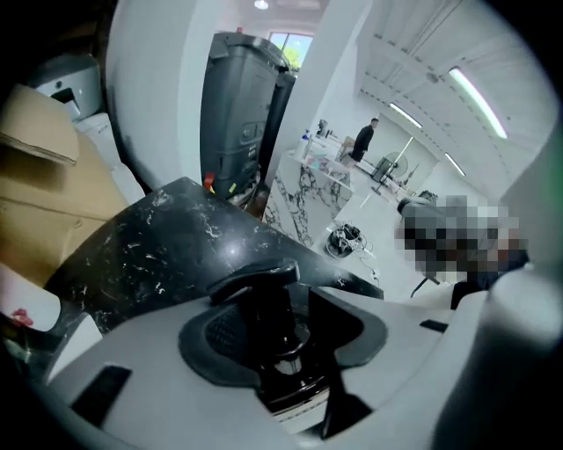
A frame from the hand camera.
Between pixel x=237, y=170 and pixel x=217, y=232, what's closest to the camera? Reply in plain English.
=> Looks like pixel x=217, y=232.
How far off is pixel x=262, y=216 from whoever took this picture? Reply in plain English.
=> The camera is 1134mm from pixel x=262, y=216.
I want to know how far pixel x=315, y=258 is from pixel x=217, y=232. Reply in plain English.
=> ~164mm
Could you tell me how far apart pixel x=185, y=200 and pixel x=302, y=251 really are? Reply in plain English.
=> Best guess: 235mm.
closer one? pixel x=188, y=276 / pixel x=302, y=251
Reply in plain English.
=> Looks like pixel x=188, y=276.
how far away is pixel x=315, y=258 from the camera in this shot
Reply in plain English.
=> I'd estimate 217mm.
